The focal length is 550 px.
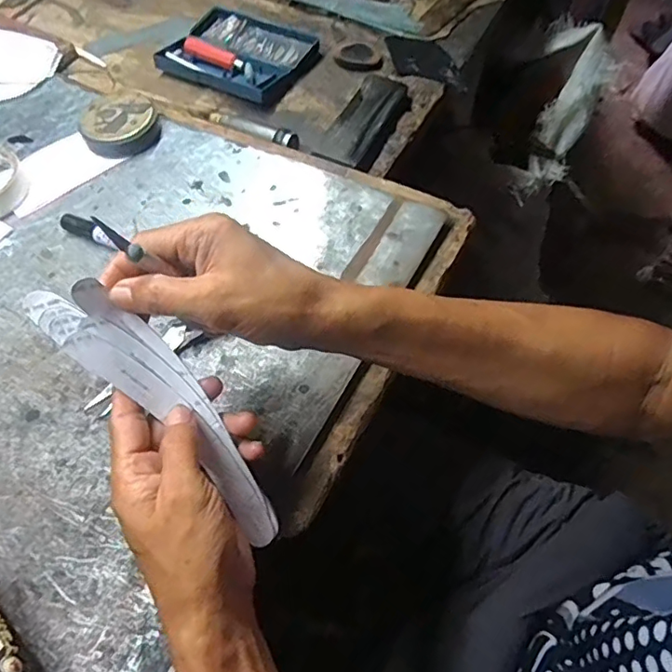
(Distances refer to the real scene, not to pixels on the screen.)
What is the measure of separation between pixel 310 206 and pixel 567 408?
0.922 feet

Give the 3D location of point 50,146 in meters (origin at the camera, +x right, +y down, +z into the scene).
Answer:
(-0.286, -0.190, 0.550)

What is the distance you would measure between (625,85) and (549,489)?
2.069 m

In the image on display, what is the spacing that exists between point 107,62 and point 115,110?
0.568ft

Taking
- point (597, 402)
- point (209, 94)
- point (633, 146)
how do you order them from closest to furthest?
point (597, 402) → point (209, 94) → point (633, 146)

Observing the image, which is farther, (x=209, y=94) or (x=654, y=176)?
(x=654, y=176)

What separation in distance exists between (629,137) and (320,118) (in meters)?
1.589

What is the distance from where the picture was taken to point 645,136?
1821 mm

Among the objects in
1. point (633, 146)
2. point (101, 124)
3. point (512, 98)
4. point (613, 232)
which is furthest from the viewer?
point (633, 146)

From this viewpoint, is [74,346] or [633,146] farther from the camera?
[633,146]

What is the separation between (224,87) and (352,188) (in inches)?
9.38

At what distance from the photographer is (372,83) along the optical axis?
2.067ft

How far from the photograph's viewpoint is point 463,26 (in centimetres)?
73.2

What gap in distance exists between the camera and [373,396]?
414 mm

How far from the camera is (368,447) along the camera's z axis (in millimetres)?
550

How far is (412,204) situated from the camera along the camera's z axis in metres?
0.490

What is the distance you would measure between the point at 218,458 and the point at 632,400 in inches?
10.45

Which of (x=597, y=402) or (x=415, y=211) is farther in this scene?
(x=415, y=211)

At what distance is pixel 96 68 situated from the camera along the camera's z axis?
671 mm

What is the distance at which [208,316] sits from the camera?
0.297 meters

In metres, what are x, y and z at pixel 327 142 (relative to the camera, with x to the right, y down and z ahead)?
(-0.009, -0.202, 0.573)

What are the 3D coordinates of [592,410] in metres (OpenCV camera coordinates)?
(0.169, 0.049, 0.362)

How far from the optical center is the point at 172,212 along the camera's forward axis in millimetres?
514
